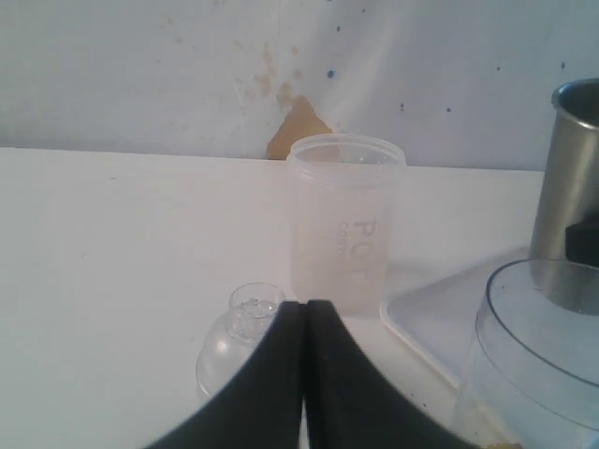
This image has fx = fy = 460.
1. What is the depth value of the spot at x=108, y=288 (centimetres)? Digits only.
42.1
2. From the camera's point of view, how much farther is the spot at x=541, y=154 than the spot at x=88, y=362 (centimetres)? Digits only.
35.7
3. Relative to the camera, is the spot at x=311, y=27 farther off than the spot at x=513, y=234?
yes
4. What's the 3D distance the spot at x=311, y=27 to the spot at x=513, y=234 (centimetres)? Digits only.
37.0
5. If you stretched a string from the spot at x=88, y=362 straight to the spot at x=173, y=122, how long would it be (centimetres)? Digits only.
42.8
